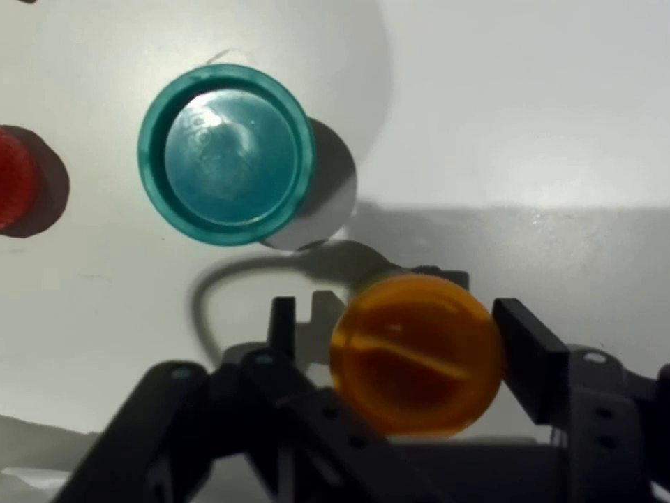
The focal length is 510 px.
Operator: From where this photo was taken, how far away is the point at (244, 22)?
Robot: Roughly 18.9 centimeters.
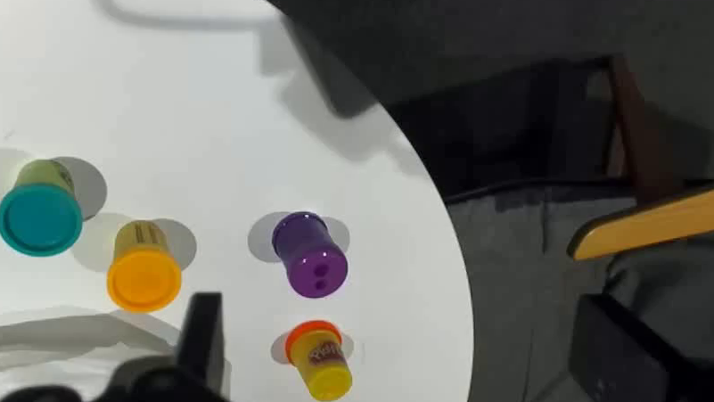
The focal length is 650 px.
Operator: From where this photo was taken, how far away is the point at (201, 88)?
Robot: Roughly 43.9 centimeters.
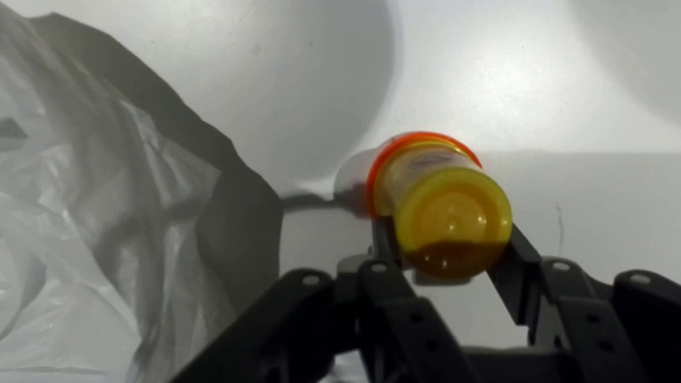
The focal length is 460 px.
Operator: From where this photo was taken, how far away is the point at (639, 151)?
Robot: Roughly 19.7 centimeters.
